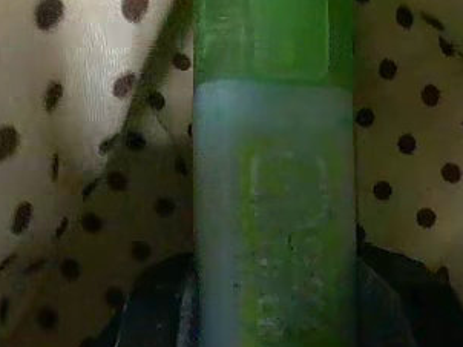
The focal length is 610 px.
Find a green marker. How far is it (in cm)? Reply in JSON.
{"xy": [273, 103], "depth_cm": 8.0}
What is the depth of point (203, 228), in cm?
8.4
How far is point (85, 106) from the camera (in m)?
0.084
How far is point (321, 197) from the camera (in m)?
0.084
